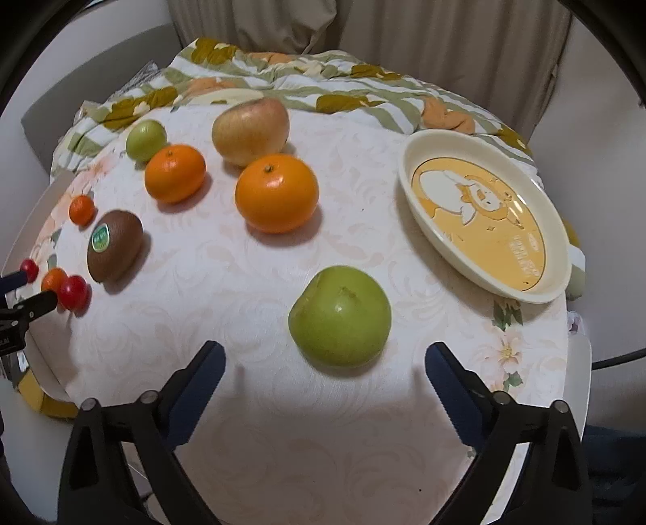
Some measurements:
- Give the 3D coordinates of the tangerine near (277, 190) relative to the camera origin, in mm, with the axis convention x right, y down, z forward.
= [-28, -52, 143]
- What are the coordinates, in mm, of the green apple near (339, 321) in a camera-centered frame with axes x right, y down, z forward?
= [7, 20, 108]
